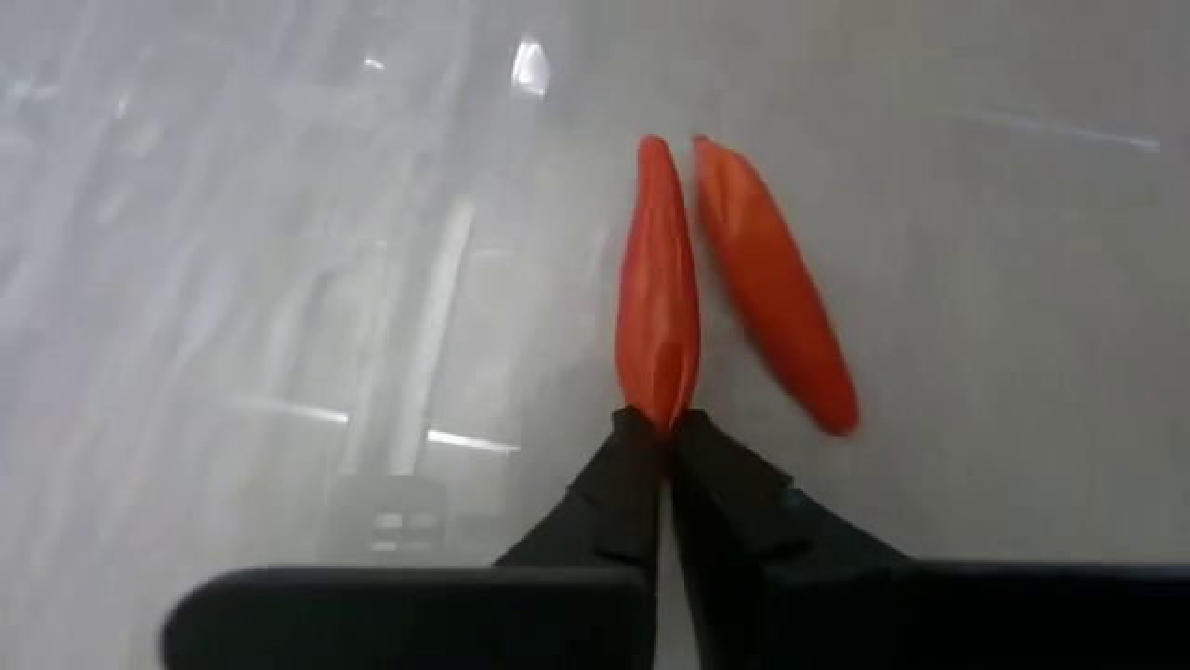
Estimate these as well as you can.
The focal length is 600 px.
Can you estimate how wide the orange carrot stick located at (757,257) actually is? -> about 0.013 meters
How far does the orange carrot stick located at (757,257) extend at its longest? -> about 0.056 meters
